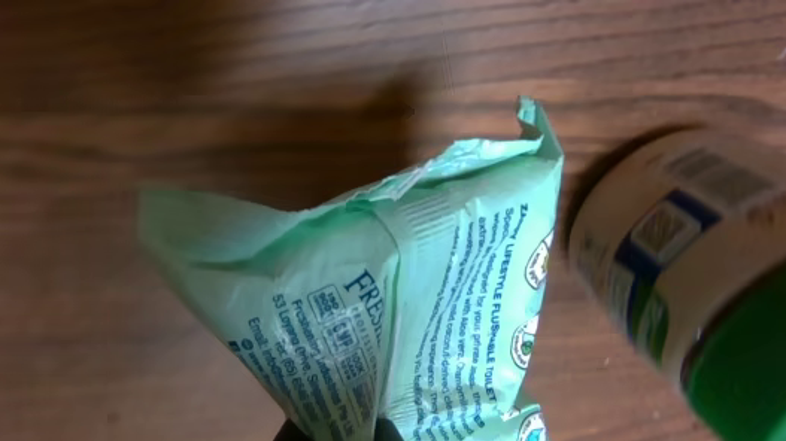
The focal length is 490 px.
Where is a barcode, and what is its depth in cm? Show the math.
Position in the image: (725, 181)
Edges: (678, 158), (755, 198)
Span in pixels = √((755 − 678)² + (198 − 158)²) = 87 px
Real span ≈ 2.4 cm
Distance = focal length × real span / span in pixels = 490 × 2.4 / 87 = 13.5 cm
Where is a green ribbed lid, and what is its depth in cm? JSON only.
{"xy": [755, 370], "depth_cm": 10.5}
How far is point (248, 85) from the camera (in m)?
0.13
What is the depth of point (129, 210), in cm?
14.1
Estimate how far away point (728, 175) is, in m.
0.13
